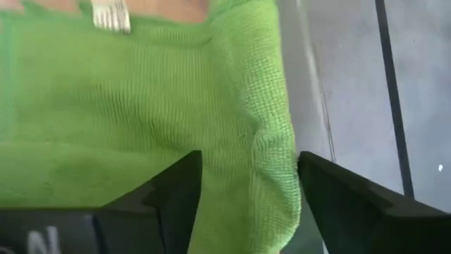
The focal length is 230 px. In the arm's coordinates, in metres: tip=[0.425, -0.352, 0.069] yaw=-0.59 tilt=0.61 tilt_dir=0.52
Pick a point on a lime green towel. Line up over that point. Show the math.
Lime green towel: pixel (118, 101)
Where the gripper would land: (232, 167)
Error right in the image ~ -0.066 m
Error up in the image ~ 0.039 m
Image right, in the arm's axes = (cos(yaw), sin(yaw)) = (cos(-0.59), sin(-0.59)) = (0.831, -0.556)
Image up, in the arm's axes = (-sin(yaw), cos(yaw)) = (0.556, 0.831)
Move = error right * image right + error up * image up = -0.066 * (0.831, -0.556) + 0.039 * (0.556, 0.831) = (-0.033, 0.069) m
New position = tip + move = (0.425, -0.352) + (-0.033, 0.069) = (0.392, -0.283) m
Length of the move = sqrt((-0.033)**2 + 0.069**2) = 0.076 m
Already lined up (within 0.02 m)? 0.076 >= 0.02, so no
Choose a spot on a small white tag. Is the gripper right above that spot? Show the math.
Small white tag: pixel (111, 17)
Where the gripper would land: (232, 167)
Error right in the image ~ -0.075 m
Error up in the image ~ 0.096 m
Image right, in the arm's axes = (cos(yaw), sin(yaw)) = (cos(-0.59), sin(-0.59)) = (0.831, -0.556)
Image up, in the arm's axes = (-sin(yaw), cos(yaw)) = (0.556, 0.831)
Move = error right * image right + error up * image up = -0.075 * (0.831, -0.556) + 0.096 * (0.556, 0.831) = (-0.009, 0.121) m
New position = tip + move = (0.425, -0.352) + (-0.009, 0.121) = (0.416, -0.231) m
Length of the move = sqrt((-0.009)**2 + 0.121**2) = 0.121 m
Lined up (within 0.02 m)? 0.121 >= 0.02, so no
